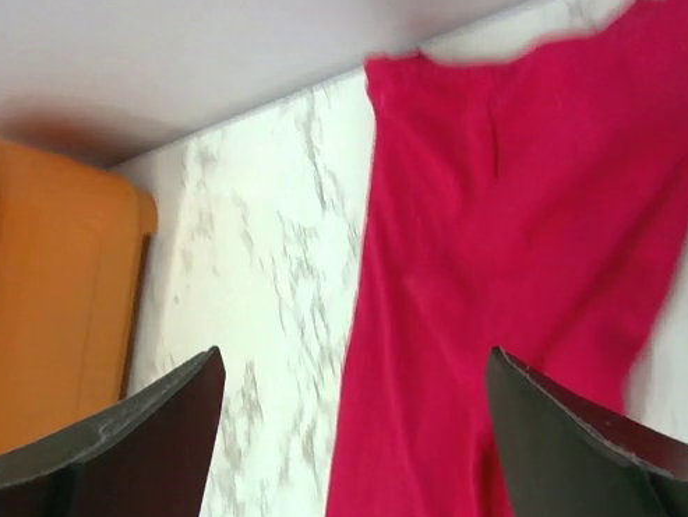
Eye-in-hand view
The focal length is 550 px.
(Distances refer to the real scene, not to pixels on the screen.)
the spot at (651,351) / the spot at (579,288) distance - 4 cm
the spot at (553,45) / the spot at (191,326) distance - 40 cm
the spot at (169,45) / the spot at (200,80) distance - 6 cm
the spot at (553,45) distance to camera - 27 cm
the spot at (191,326) depth value - 53 cm
the spot at (169,45) distance from viewpoint - 41 cm
the spot at (579,288) z distance from camera - 25 cm
